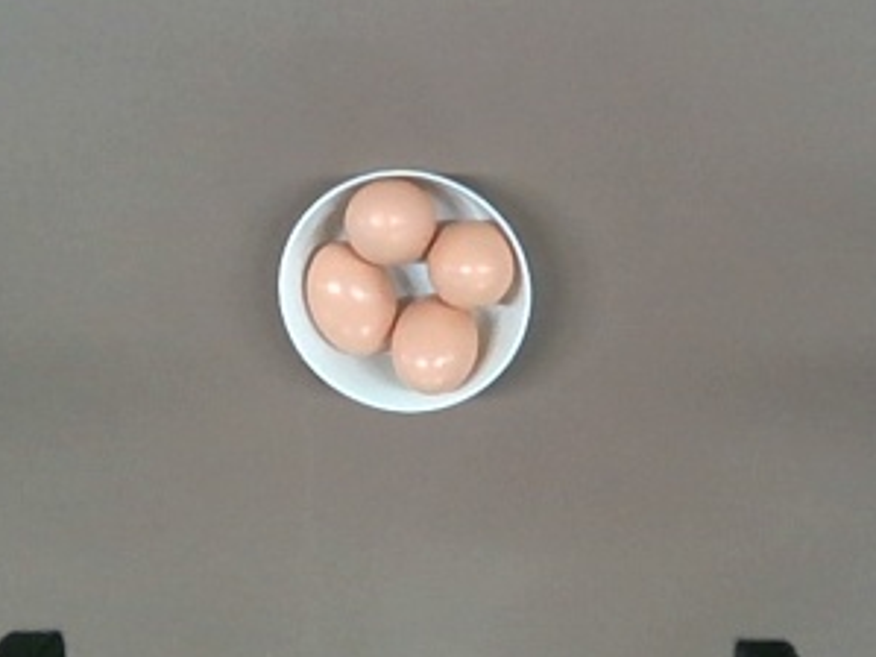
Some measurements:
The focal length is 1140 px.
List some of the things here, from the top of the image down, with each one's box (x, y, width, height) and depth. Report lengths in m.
1. brown egg: [346, 176, 91, 88], 0.518 m
2. brown egg: [428, 223, 88, 85], 0.523 m
3. brown egg: [305, 243, 93, 112], 0.538 m
4. brown egg: [393, 296, 87, 97], 0.532 m

